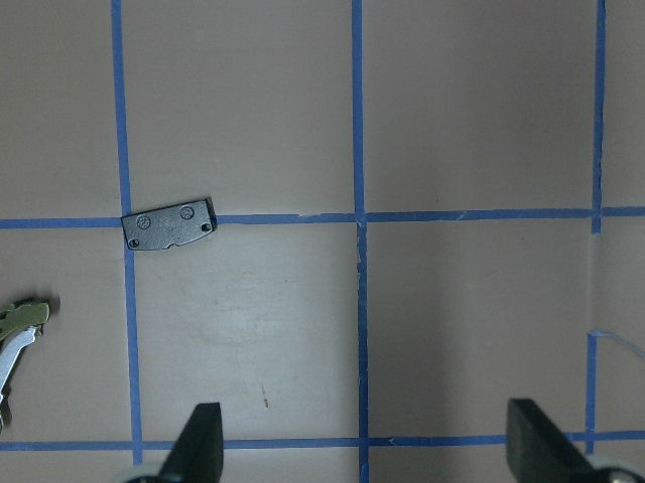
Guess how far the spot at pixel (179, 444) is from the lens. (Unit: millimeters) 119 mm.
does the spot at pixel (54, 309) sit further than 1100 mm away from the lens No.
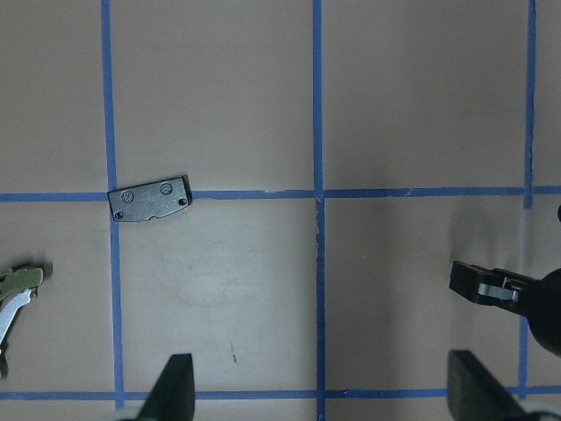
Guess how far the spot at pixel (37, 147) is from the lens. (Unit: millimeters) 486 mm.
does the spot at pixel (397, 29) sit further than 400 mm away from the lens Yes.
